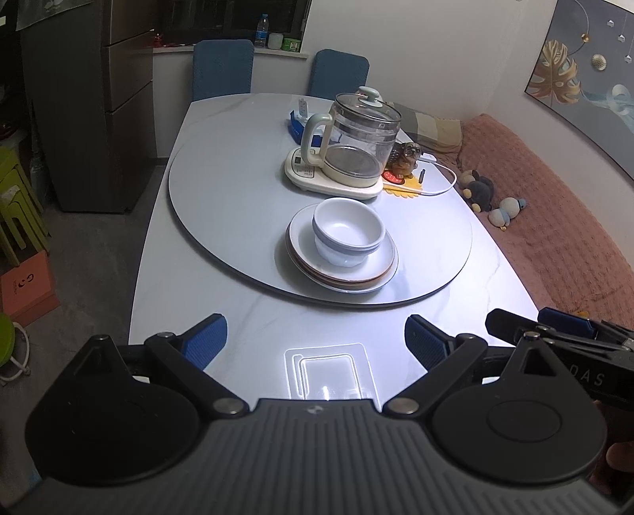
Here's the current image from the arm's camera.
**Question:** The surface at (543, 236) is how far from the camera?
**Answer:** 131.9 centimeters

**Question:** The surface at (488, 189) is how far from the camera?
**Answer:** 155.1 centimeters

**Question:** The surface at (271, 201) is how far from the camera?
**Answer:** 61.6 centimeters

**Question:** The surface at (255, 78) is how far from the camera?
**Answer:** 159.9 centimeters

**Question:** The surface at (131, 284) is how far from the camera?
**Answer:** 124.3 centimeters

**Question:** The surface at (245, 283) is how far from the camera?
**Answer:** 48.8 centimeters

